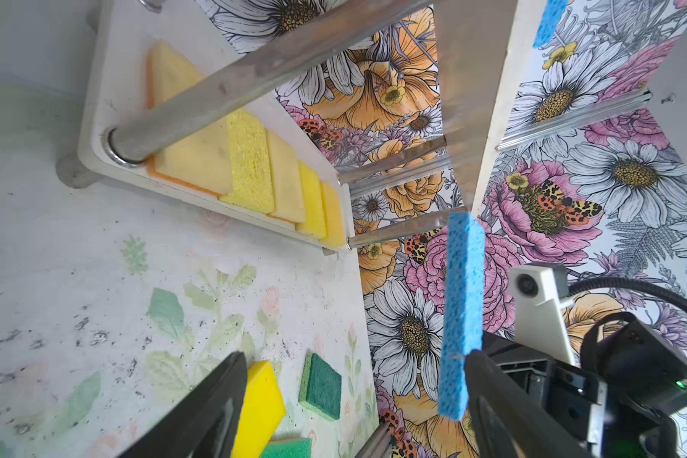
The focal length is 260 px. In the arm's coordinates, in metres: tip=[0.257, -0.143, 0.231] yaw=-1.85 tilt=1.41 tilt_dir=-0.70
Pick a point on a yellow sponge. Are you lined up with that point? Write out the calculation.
Yellow sponge: pixel (253, 196)
Where the gripper would land if it went straight down: (21, 395)
Error right in the picture ≈ 0.059 m
Error up in the picture ≈ 0.185 m
Picture right, in the arm's axes = (cos(yaw), sin(yaw)) = (cos(-1.85), sin(-1.85)) = (-0.276, -0.961)
Picture up, in the arm's axes = (-sin(yaw), cos(yaw)) = (0.961, -0.276)
Move = error right × picture right + error up × picture up = 0.059 × (-0.276, -0.961) + 0.185 × (0.961, -0.276) = (0.162, -0.108) m
New position = tip + move = (0.257, -0.143) + (0.162, -0.108) = (0.419, -0.251) m
Distance to move = √(0.162² + (-0.108)²) = 0.195 m
Lined up (within 0.02 m)? 0.195 ≥ 0.02, so no
